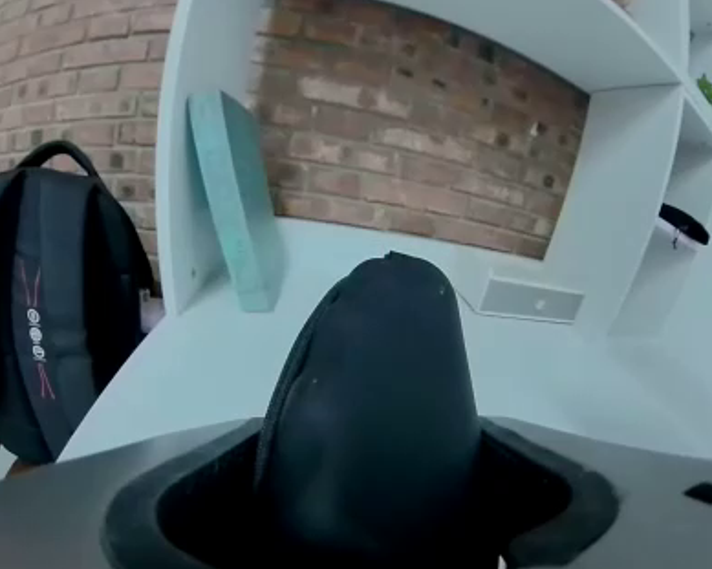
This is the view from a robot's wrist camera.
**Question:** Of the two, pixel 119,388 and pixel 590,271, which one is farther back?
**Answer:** pixel 590,271

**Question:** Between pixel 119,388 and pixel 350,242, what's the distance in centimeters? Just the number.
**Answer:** 42.1

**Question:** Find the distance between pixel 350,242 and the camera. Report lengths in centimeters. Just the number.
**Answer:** 52.2

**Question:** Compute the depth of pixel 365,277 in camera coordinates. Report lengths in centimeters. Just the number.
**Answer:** 13.5

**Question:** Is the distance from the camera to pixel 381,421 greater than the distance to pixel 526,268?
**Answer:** nope

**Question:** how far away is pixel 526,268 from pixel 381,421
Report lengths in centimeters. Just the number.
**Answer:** 56.9

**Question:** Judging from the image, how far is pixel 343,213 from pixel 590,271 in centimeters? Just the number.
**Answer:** 52.3

